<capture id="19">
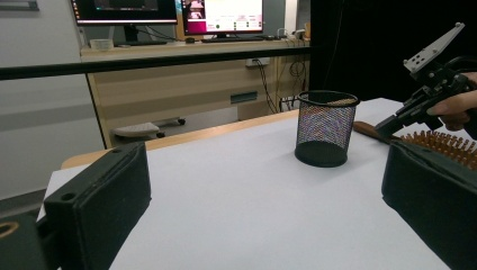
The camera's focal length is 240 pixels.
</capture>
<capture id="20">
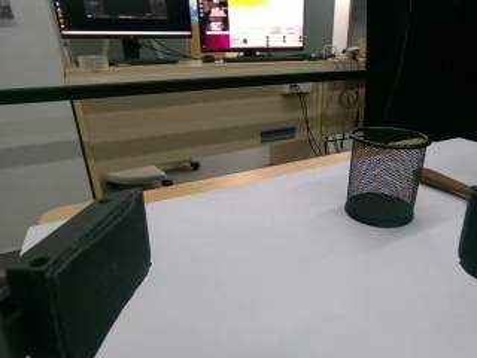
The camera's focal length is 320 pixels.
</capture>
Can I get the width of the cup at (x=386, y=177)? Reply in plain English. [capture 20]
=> From the image, the width of the cup at (x=386, y=177) is estimated at 77 mm.
